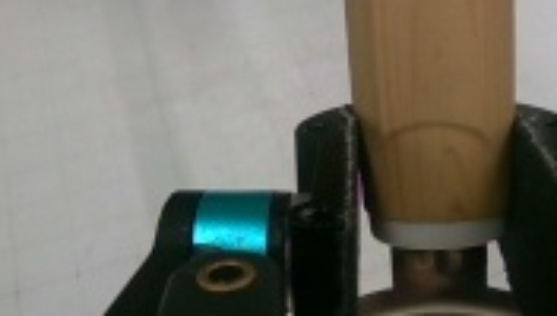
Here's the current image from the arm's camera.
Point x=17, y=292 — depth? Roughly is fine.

About 29 centimeters

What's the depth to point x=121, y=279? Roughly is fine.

About 29 centimeters

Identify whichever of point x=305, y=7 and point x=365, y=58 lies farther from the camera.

Point x=305, y=7

